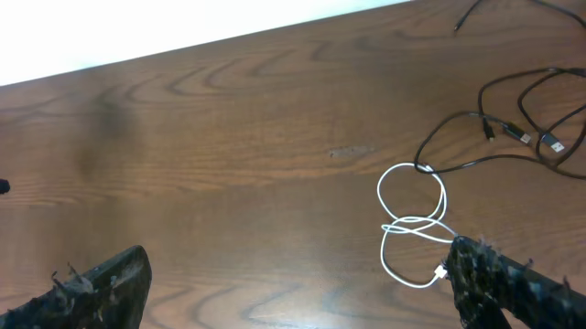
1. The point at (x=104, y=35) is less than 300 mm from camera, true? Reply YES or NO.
NO.
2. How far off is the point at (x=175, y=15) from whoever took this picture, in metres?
Estimated at 0.611 m.
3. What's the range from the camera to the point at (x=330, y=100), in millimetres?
Close to 581 mm.
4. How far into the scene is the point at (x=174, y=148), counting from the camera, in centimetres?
I'd estimate 62.9 cm.
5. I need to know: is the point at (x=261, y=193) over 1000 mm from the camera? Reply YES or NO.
NO.
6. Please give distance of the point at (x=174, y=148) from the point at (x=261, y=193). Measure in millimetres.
Best guess: 222 mm.
